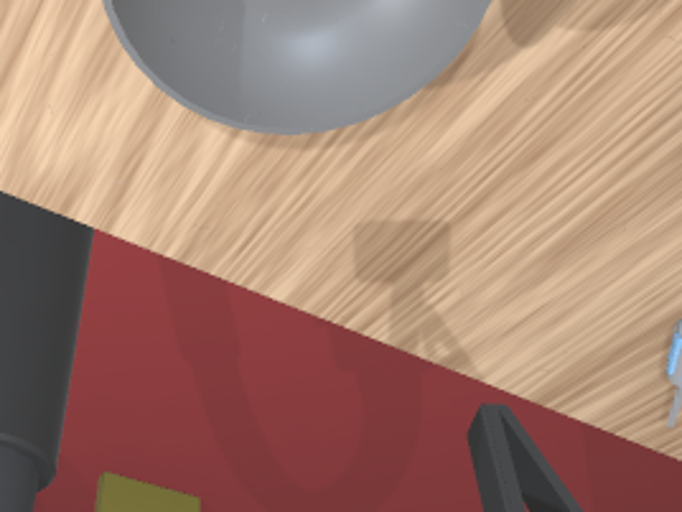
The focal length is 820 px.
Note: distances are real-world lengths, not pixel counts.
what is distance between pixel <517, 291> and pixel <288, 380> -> 143.4 cm
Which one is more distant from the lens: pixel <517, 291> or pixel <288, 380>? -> pixel <288, 380>
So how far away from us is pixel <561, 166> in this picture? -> 38.8 cm
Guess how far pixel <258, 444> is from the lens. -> 202.8 cm
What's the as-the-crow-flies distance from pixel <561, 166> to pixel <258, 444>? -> 174.7 cm
